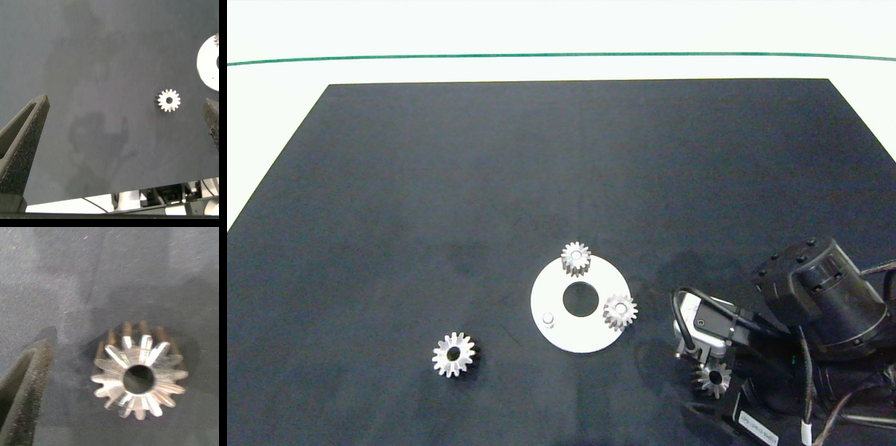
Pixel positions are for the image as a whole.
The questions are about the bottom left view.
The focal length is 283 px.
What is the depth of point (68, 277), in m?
0.134
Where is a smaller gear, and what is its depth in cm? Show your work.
Pixel: (137, 380)
Edges: (95, 361), (181, 379)
Span in pixels = √((181 - 95)² + (379 - 361)²) = 88 px
True span ≈ 3.8 cm
Distance from the camera = focal length · true span / span in pixels = 283 · 3.8 / 88 = 12.2 cm
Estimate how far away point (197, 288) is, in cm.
13.3
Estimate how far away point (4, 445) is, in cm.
7.3
